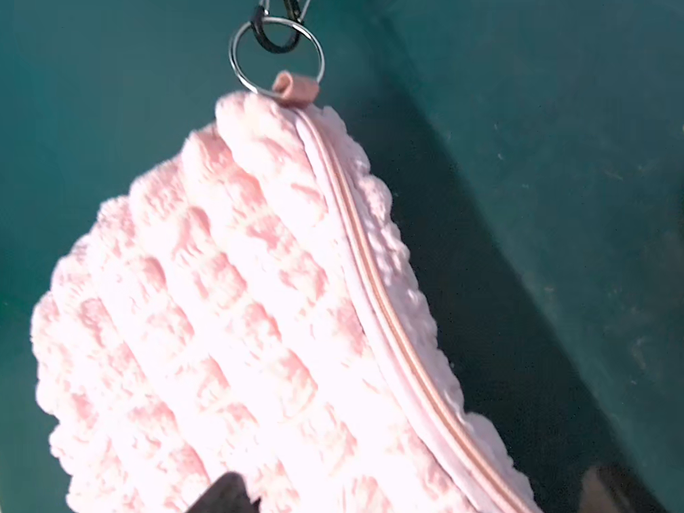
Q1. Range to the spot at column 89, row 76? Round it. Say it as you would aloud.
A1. Thirteen inches.

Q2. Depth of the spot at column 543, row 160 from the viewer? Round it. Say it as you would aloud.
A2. Eight inches.

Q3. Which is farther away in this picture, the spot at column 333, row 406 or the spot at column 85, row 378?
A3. The spot at column 85, row 378.

